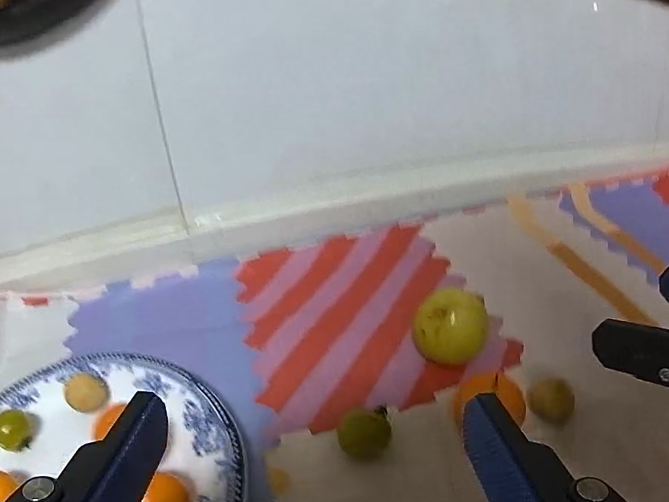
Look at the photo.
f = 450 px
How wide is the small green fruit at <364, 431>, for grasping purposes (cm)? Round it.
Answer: approx. 3 cm
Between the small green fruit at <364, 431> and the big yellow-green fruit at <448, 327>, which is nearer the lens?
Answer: the small green fruit
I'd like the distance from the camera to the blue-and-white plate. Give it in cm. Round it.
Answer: approx. 24 cm
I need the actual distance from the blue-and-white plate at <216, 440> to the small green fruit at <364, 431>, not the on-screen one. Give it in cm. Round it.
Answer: approx. 8 cm
